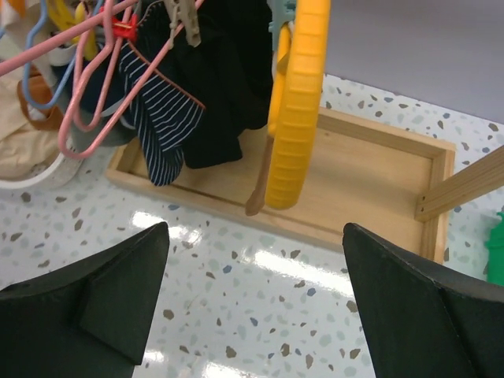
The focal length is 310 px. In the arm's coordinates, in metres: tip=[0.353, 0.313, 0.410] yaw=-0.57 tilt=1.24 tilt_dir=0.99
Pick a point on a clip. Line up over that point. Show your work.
Clip: at (121, 29)
Where the gripper would land: (253, 288)
Gap right in the image ≈ -0.105 m
Gap up in the image ≈ 0.170 m
Image right, in the arm's axes = (cos(yaw), sin(yaw)) = (cos(-0.57), sin(-0.57)) = (0.842, -0.540)
Image up, in the arm's axes = (-sin(yaw), cos(yaw)) = (0.540, 0.842)
Move = gap right · image right + gap up · image up = -0.105 · (0.842, -0.540) + 0.170 · (0.540, 0.842) = (0.003, 0.200) m
New position = tip + move = (0.353, 0.313) + (0.003, 0.200) = (0.356, 0.513) m
Length of the move = √(0.003² + 0.200²) = 0.200 m
Lined up before the move (within 0.02 m)? 0.200 ≥ 0.02, so no
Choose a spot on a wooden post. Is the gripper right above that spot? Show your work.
Wooden post: at (482, 177)
Where the gripper would land: (253, 288)
Gap right in the image ≈ 0.297 m
Gap up in the image ≈ 0.125 m
Image right, in the arm's axes = (cos(yaw), sin(yaw)) = (cos(-0.57), sin(-0.57)) = (0.842, -0.540)
Image up, in the arm's axes = (-sin(yaw), cos(yaw)) = (0.540, 0.842)
Move = gap right · image right + gap up · image up = 0.297 · (0.842, -0.540) + 0.125 · (0.540, 0.842) = (0.318, -0.055) m
New position = tip + move = (0.353, 0.313) + (0.318, -0.055) = (0.671, 0.258) m
Length of the move = √(0.318² + (-0.055)²) = 0.323 m
Lined up (within 0.02 m)? 0.323 ≥ 0.02, so no
